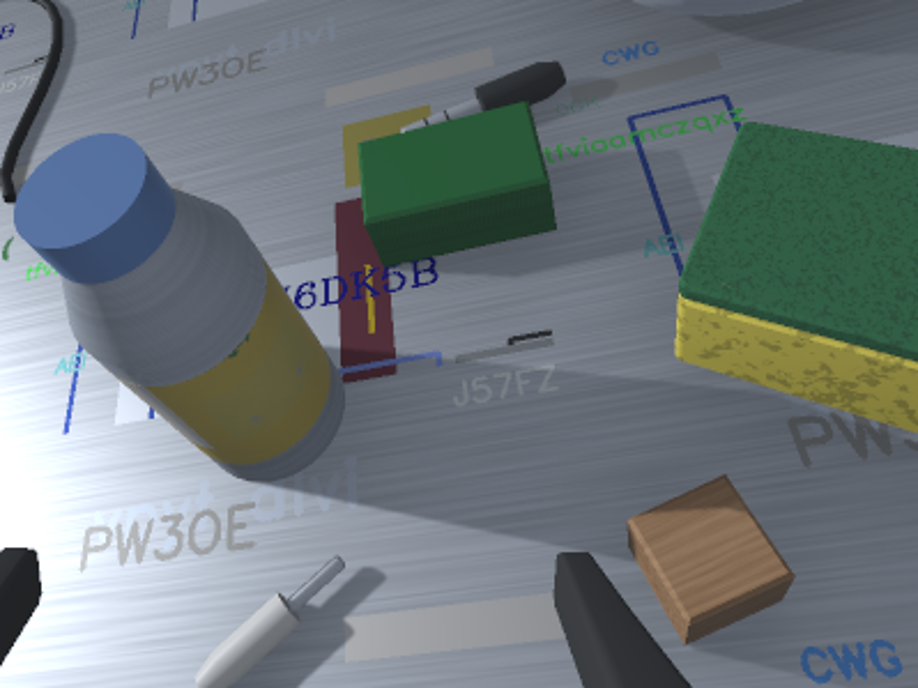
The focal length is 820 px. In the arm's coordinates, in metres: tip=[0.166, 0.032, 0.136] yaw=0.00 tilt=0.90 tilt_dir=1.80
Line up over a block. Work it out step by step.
Block: pixel (456, 185)
Where the gripper would land if lowered vertically: (433, 675)
Offset right in the image ≈ 0.019 m
Offset up in the image ≈ 0.130 m
Image right, in the arm's axes = (cos(yaw), sin(yaw)) = (cos(0.00), sin(0.00)) = (1.000, 0.000)
Image up, in the arm's axes = (-sin(yaw), cos(yaw)) = (0.000, 1.000)
Move = offset right × image right + offset up × image up = 0.019 × (1.000, 0.000) + 0.130 × (0.000, 1.000) = (0.019, 0.130) m
New position = tip + move = (0.166, 0.032) + (0.019, 0.130) = (0.185, 0.162) m
Distance to move = √(0.019² + 0.130²) = 0.131 m
Lined up before the move (within 0.02 m)? 0.131 ≥ 0.02, so no
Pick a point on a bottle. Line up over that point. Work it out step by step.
Bottle: pixel (182, 309)
Where the gripper would land if lowered vertically: (433, 675)
Offset right in the image ≈ -0.034 m
Offset up in the image ≈ 0.061 m
Image right, in the arm's axes = (cos(yaw), sin(yaw)) = (cos(0.00), sin(0.00)) = (1.000, 0.000)
Image up, in the arm's axes = (-sin(yaw), cos(yaw)) = (0.000, 1.000)
Move = offset right × image right + offset up × image up = -0.034 × (1.000, 0.000) + 0.061 × (0.000, 1.000) = (-0.034, 0.061) m
New position = tip + move = (0.166, 0.032) + (-0.034, 0.061) = (0.132, 0.093) m
Distance to move = √((-0.034)² + 0.061²) = 0.070 m
Lined up before the move (within 0.02 m)? 0.070 ≥ 0.02, so no
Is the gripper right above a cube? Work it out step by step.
Cube: pixel (707, 560)
Where the gripper would land if lowered vertically: (433, 675)
Offset right in the image ≈ 0.066 m
Offset up in the image ≈ 0.016 m
Image right, in the arm's axes = (cos(yaw), sin(yaw)) = (cos(0.00), sin(0.00)) = (1.000, 0.000)
Image up, in the arm's axes = (-sin(yaw), cos(yaw)) = (0.000, 1.000)
Move = offset right × image right + offset up × image up = 0.066 × (1.000, 0.000) + 0.016 × (0.000, 1.000) = (0.066, 0.016) m
New position = tip + move = (0.166, 0.032) + (0.066, 0.016) = (0.232, 0.048) m
Distance to move = √(0.066² + 0.016²) = 0.068 m
Lined up (within 0.02 m)? 0.068 ≥ 0.02, so no
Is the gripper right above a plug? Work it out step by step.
Plug: pixel (261, 631)
Where the gripper would land if lowered vertically: (433, 675)
Offset right in the image ≈ -0.042 m
Offset up in the image ≈ 0.010 m
Image right, in the arm's axes = (cos(yaw), sin(yaw)) = (cos(0.00), sin(0.00)) = (1.000, 0.000)
Image up, in the arm's axes = (-sin(yaw), cos(yaw)) = (0.000, 1.000)
Move = offset right × image right + offset up × image up = -0.042 × (1.000, 0.000) + 0.010 × (0.000, 1.000) = (-0.042, 0.010) m
New position = tip + move = (0.166, 0.032) + (-0.042, 0.010) = (0.124, 0.042) m
Distance to move = √((-0.042)² + 0.010²) = 0.043 m
Lined up (within 0.02 m)? 0.043 ≥ 0.02, so no
